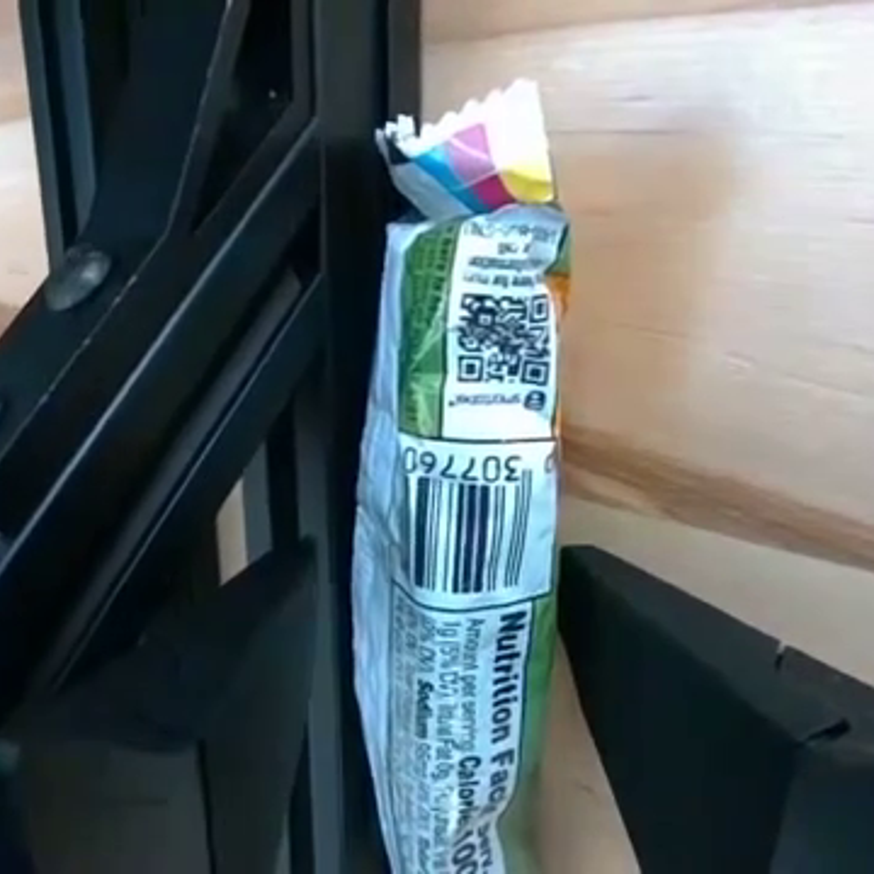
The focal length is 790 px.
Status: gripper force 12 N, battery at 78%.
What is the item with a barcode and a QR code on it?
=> A packaged snack bar
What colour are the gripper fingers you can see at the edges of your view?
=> The gripper fingers are black.
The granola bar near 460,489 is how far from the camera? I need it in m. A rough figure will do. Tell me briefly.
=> Roughly 0.09 m from the viewpoint.
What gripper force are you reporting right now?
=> My gripper force is 12 N.
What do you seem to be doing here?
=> Picking up a wrapped snack
